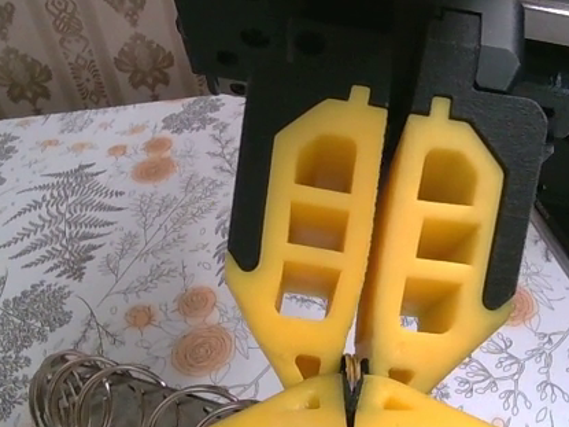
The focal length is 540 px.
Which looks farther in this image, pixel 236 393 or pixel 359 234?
pixel 236 393

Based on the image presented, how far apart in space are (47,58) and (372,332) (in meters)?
0.64

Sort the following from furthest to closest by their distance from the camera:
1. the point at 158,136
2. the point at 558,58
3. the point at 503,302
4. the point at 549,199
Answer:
the point at 158,136 > the point at 549,199 > the point at 558,58 > the point at 503,302

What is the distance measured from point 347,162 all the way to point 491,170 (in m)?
0.03

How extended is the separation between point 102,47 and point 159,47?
6.3 centimetres

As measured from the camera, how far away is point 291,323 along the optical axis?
0.10 m

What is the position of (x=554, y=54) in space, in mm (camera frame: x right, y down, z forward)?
(64, -38, 120)

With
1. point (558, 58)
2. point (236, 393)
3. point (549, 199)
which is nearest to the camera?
point (558, 58)

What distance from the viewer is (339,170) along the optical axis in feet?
0.35

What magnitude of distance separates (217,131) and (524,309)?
343 millimetres

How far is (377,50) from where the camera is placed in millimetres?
102

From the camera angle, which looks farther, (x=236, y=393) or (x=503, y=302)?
(x=236, y=393)

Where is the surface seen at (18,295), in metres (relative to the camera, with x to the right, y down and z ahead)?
(-0.190, 0.059, 0.404)

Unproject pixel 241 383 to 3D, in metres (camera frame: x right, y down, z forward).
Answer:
(-0.025, 0.102, 0.326)

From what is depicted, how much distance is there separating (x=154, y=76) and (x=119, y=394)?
44.2cm

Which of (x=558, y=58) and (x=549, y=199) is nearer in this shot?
(x=558, y=58)

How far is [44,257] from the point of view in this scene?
43.4 cm

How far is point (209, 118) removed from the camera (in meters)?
0.57

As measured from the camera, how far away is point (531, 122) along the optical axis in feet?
0.32

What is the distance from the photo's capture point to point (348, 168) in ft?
0.34

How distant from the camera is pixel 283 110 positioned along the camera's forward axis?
3.90 inches

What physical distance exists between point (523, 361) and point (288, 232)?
26.6cm

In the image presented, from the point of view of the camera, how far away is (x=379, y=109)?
9.9 centimetres
